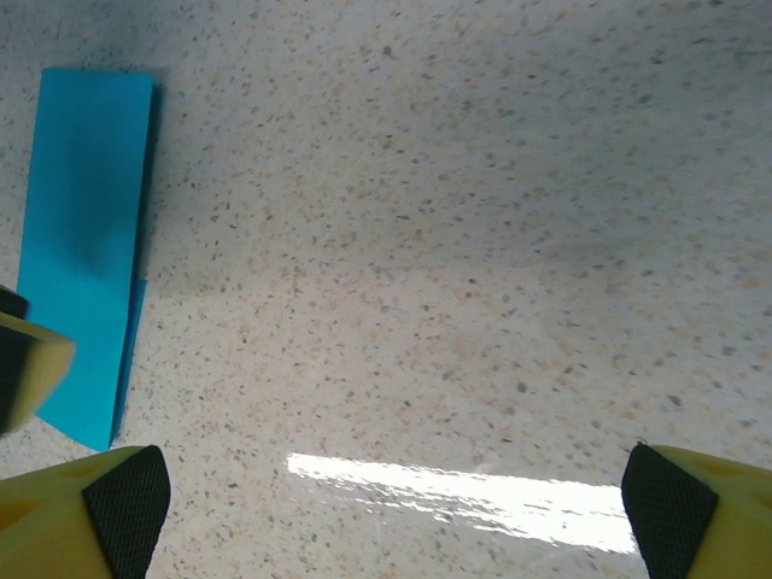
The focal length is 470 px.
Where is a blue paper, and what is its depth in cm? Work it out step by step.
Location: (76, 270)
Edge pixels: (69, 436), (95, 72)
Size in pixels = sqrt((95 - 69)^2 + (436 - 72)^2) = 365 px
True size: about 20.1 cm
Depth = focal length * true size / size in pixels = 470 * 20.1 / 365 = 25.9 cm
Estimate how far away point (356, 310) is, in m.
0.202
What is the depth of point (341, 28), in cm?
20.0
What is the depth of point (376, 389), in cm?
20.0
